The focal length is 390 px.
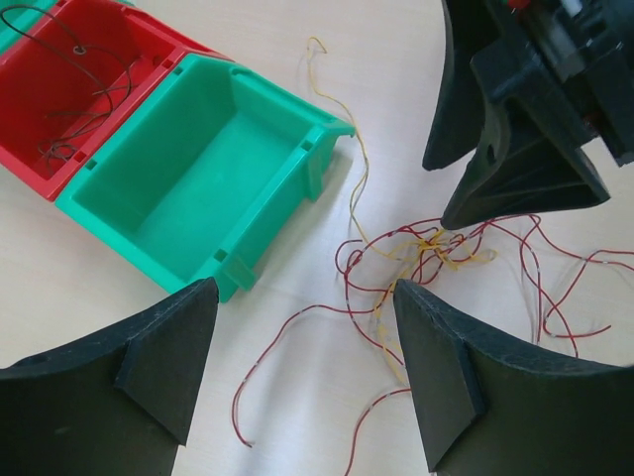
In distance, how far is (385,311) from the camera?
0.29 metres

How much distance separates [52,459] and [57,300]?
29.4 centimetres

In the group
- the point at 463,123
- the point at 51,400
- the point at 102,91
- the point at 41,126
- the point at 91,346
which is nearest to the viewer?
the point at 51,400

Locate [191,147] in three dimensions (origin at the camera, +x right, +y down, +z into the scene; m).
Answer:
(-0.107, -0.080, 0.321)

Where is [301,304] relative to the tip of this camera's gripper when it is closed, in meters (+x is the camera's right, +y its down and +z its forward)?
(-0.008, 0.031, 0.148)

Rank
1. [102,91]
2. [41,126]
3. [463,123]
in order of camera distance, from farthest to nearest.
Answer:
[102,91] → [41,126] → [463,123]

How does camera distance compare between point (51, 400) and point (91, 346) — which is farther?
point (91, 346)

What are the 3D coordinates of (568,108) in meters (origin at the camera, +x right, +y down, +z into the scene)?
(0.079, -0.043, 0.123)

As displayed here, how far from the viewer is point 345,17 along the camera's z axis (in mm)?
379

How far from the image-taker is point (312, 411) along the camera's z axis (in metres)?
0.28

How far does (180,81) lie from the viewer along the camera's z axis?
272mm

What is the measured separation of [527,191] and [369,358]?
0.16 metres

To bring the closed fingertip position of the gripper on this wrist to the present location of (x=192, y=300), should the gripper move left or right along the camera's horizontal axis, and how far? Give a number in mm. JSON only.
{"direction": "left", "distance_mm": 35}

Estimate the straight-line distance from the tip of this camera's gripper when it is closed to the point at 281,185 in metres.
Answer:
0.11

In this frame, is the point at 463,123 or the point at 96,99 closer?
the point at 463,123

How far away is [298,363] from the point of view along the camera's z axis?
0.28 m

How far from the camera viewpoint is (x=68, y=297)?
0.31 metres

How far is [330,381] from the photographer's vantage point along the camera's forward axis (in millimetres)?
280

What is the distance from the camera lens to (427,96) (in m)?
0.35

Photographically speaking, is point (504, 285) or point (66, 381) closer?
point (66, 381)

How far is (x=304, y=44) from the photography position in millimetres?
372

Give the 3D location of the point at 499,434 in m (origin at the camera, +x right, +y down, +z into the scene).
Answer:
(0.031, 0.033, 0.066)

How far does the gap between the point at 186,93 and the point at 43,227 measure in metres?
0.17

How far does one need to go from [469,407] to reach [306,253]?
236mm

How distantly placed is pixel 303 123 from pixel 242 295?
5.56 inches

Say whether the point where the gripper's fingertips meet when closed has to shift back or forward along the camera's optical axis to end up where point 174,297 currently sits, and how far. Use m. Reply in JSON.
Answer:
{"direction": "back", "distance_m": 0.029}

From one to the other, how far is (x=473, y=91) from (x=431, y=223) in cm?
13.1
